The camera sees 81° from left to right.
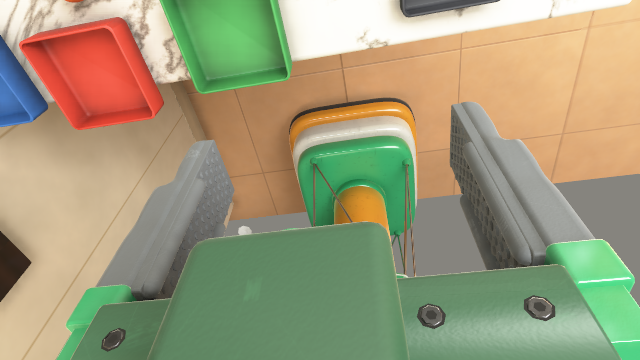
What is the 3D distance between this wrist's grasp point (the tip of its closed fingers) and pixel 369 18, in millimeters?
301

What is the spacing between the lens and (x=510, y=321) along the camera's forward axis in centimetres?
6.2

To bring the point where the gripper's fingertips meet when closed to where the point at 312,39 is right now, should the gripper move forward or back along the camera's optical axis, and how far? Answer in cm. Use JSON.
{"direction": "forward", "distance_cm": 26.4}

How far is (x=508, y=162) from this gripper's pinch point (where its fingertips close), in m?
0.07

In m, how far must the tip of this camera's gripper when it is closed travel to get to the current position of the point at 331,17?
0.30

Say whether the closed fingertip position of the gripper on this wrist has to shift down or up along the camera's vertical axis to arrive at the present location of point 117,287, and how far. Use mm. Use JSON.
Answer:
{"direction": "down", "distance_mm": 40}

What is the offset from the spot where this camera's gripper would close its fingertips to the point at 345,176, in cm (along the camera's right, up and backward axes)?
(7.8, -0.1, -107.0)

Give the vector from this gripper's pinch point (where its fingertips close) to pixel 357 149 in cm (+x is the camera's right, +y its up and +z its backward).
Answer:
(11.1, 8.3, -101.0)

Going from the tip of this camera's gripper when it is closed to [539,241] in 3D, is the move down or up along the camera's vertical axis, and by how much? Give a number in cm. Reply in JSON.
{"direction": "down", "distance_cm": 2.6}

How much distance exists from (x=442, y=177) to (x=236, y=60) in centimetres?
131.9

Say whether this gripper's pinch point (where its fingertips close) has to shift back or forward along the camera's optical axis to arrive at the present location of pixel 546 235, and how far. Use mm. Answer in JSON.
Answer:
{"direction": "back", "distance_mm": 72}

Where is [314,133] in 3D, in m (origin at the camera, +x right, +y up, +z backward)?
(-0.018, 0.154, -1.240)

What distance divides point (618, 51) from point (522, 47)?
32.0 cm

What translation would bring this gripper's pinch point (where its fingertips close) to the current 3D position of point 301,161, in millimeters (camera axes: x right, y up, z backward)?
(-65, 47, -1051)

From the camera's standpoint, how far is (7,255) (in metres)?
0.61

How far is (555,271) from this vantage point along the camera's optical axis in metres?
0.07

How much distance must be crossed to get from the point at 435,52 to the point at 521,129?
0.48m

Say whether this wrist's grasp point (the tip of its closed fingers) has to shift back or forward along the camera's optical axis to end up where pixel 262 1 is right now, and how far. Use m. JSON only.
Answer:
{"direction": "forward", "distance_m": 0.238}

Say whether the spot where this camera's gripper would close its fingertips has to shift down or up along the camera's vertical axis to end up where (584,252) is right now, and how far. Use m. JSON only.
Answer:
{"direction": "down", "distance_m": 0.028}

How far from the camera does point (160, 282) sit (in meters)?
0.10
